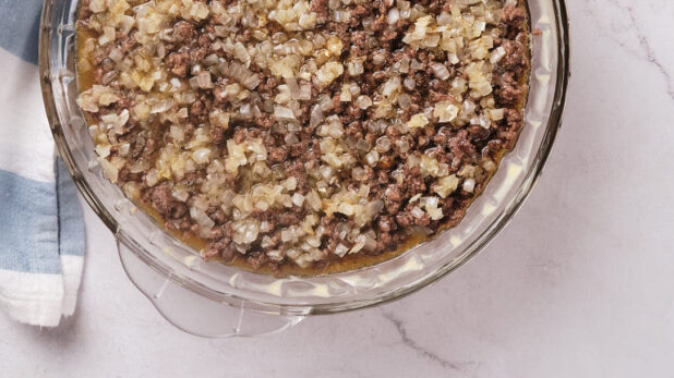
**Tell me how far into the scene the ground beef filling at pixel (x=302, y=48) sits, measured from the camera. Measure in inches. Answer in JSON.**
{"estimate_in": 19.6}

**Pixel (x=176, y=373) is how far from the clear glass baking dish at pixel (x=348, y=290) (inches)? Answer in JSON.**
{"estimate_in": 4.3}

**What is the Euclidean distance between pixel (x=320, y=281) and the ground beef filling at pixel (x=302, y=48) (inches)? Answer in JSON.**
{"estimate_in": 4.3}

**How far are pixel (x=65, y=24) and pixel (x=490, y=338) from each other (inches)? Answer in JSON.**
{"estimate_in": 10.3}

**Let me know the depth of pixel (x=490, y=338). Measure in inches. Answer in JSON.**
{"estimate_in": 22.4}

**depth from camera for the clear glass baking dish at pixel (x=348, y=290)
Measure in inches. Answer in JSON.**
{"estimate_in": 20.5}

